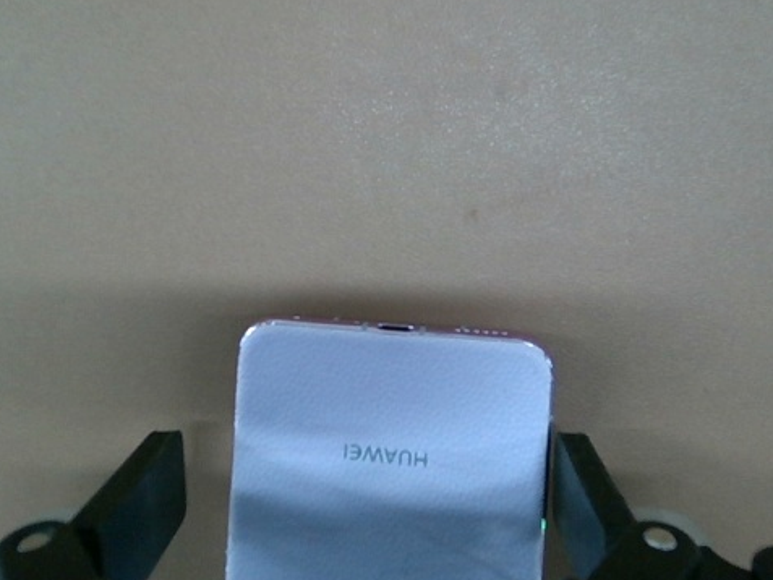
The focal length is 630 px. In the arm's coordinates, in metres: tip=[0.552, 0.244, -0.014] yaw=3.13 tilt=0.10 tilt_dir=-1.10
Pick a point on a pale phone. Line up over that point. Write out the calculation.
Pale phone: pixel (391, 465)
Spot straight below the gripper: (369, 446)
Error right in the image ≈ 0.008 m
Error up in the image ≈ 0.002 m
Image right, in the arm's axes = (cos(yaw), sin(yaw)) = (cos(3.13), sin(3.13)) = (-1.000, 0.012)
Image up, in the arm's axes = (-sin(yaw), cos(yaw)) = (-0.012, -1.000)
Move = error right × image right + error up × image up = 0.008 × (-1.000, 0.012) + 0.002 × (-0.012, -1.000) = (-0.008, -0.002) m
New position = tip + move = (0.552, 0.244) + (-0.008, -0.002) = (0.544, 0.242) m
Distance to move = √((-0.008)² + (-0.002)²) = 0.008 m
Lined up to begin with (within 0.02 m)? 0.008 < 0.02, so yes
